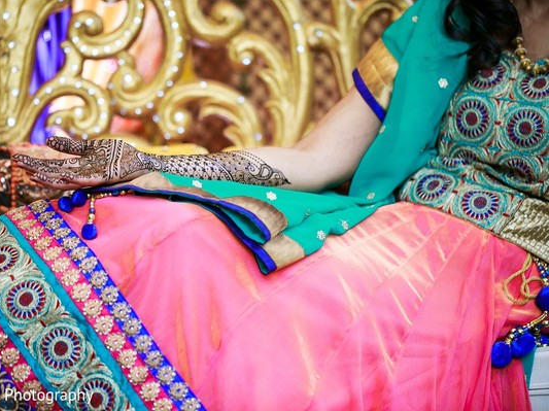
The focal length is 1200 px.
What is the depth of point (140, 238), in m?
1.49
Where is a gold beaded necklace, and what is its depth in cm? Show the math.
Position in the image: (527, 62)
Opposite edges: (515, 38), (542, 72)
Span in the image = √((542 − 515)² + (72 − 38)²) = 43 px
Real span ≈ 6.5 cm
Distance from the camera = focal length × real span / span in the image = 1200 × 6.5 / 43 = 181.4 cm
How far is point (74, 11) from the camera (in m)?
2.08
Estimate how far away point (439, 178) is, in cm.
186.0
